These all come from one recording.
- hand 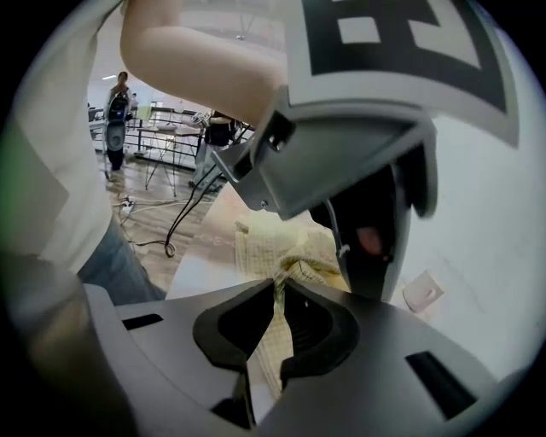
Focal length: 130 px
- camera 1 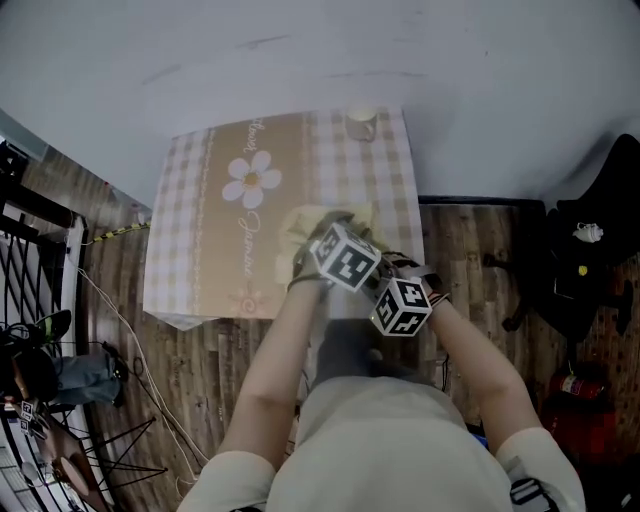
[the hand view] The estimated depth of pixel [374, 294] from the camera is 0.072 m.
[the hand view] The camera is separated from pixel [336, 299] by 0.053 m.
